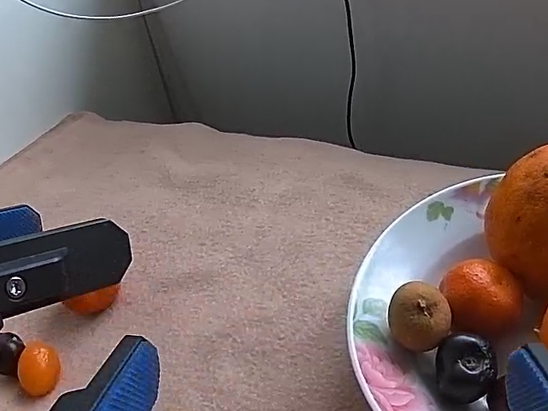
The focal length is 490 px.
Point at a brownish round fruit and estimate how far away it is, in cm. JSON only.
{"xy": [420, 315], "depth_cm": 18.1}
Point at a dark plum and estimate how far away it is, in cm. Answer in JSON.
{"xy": [465, 367], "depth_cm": 17.0}
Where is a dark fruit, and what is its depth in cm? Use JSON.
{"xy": [6, 350], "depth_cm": 21.6}
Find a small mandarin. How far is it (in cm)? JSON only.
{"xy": [482, 296], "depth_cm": 18.8}
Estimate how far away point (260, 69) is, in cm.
50.2
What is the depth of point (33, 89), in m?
0.415
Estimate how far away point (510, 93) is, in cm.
40.2
